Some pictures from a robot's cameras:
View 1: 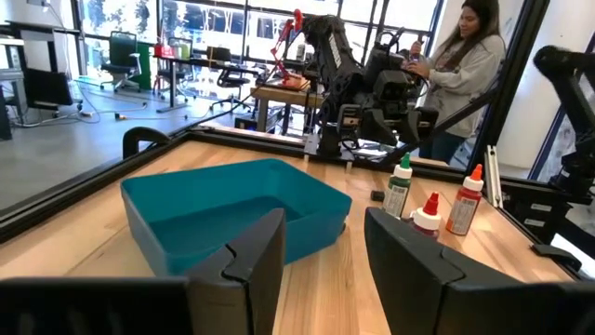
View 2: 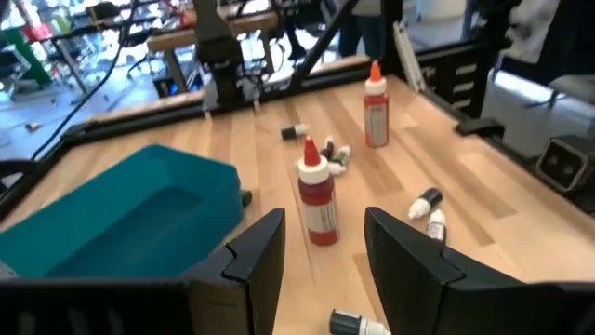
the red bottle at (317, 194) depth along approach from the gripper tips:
6.1 inches.
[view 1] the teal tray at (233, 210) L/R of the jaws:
Left.
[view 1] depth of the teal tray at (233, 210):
18.6 inches.
